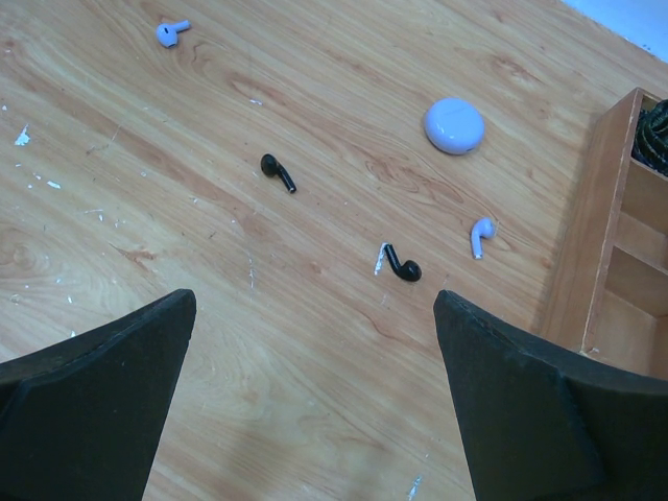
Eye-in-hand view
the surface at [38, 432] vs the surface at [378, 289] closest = surface at [38, 432]
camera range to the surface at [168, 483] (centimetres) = 21.0
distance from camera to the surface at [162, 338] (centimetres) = 12.3
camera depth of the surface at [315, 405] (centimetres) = 24.0
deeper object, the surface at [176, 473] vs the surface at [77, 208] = surface at [77, 208]
